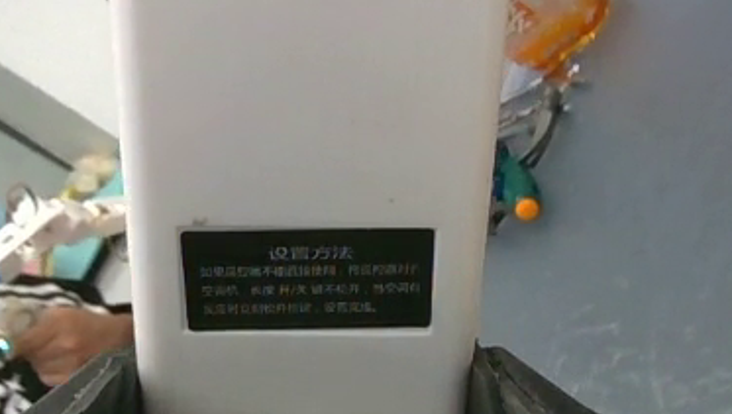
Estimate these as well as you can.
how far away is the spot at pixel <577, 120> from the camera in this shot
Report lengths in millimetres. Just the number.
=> 657
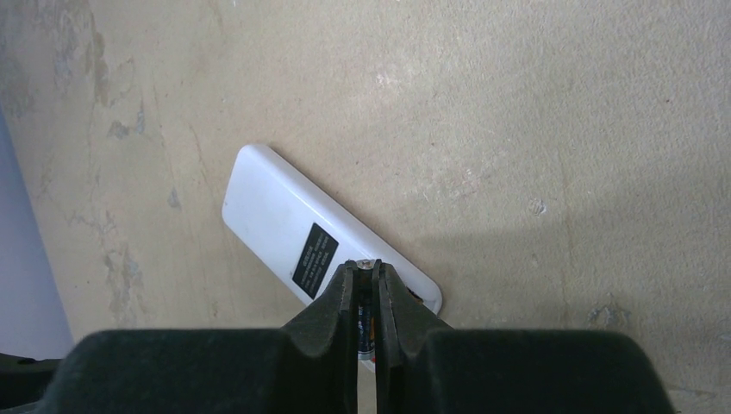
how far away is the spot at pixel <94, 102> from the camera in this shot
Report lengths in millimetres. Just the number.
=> 333
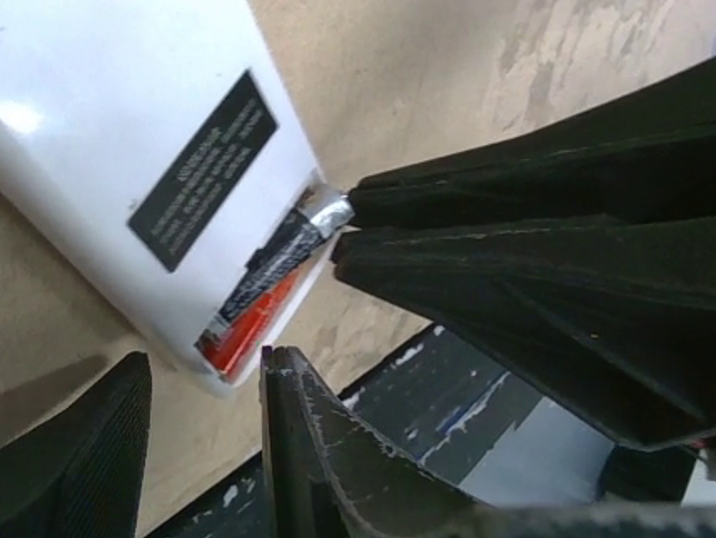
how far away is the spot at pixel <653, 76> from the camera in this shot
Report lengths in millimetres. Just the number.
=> 490
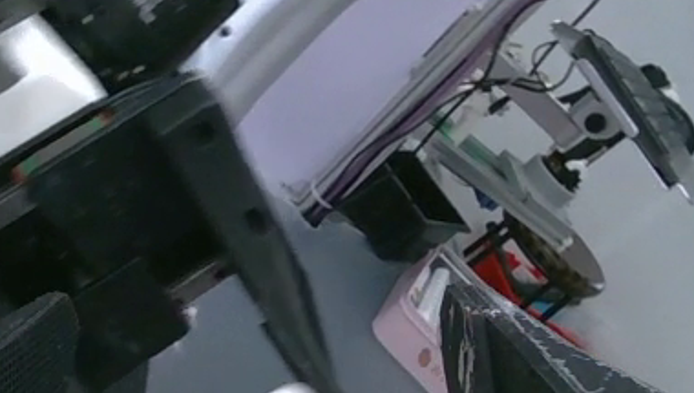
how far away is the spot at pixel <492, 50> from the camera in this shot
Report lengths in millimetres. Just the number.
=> 805
